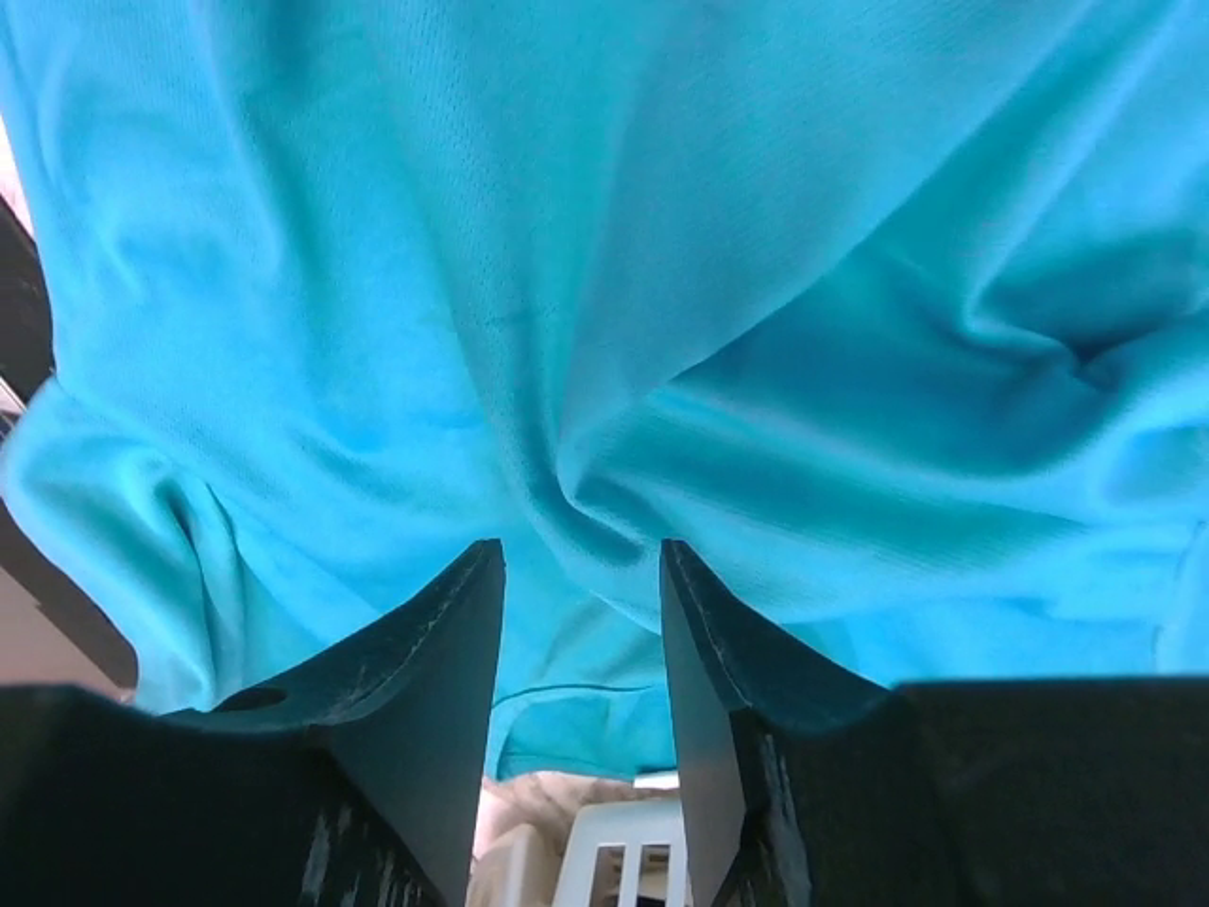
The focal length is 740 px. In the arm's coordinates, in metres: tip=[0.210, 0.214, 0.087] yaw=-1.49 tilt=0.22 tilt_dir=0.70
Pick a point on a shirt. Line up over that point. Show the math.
Shirt: at (605, 284)
Going straight down, the gripper lands at: (603, 437)
Gap right in the picture ≈ -0.001 m
Gap up in the picture ≈ 0.032 m
Picture right, in the arm's axes = (cos(yaw), sin(yaw)) = (cos(-1.49), sin(-1.49)) = (0.081, -0.997)
Picture up, in the arm's axes = (-sin(yaw), cos(yaw)) = (0.997, 0.081)
Move = gap right · picture right + gap up · picture up = -0.001 · (0.081, -0.997) + 0.032 · (0.997, 0.081) = (0.032, 0.004) m
New position = tip + move = (0.210, 0.214) + (0.032, 0.004) = (0.242, 0.218) m
Distance to move = √(0.032² + 0.004²) = 0.032 m
Already lined up (within 0.02 m)? 0.032 ≥ 0.02, so no
